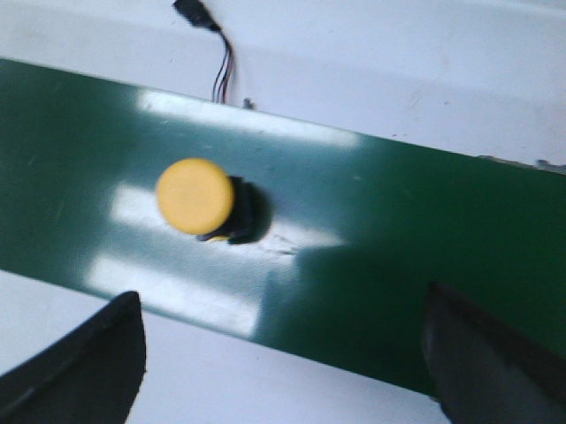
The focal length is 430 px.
What vertical jog, in the tool frame, puts the fingertips in line with the yellow button at (x=195, y=190)? 0.8 cm up
Along the tool's pointing axis, how far past the tip is the yellow button at (x=195, y=190)? 8.5 cm
gripper has to go left to reach the yellow button at (x=195, y=190)? yes
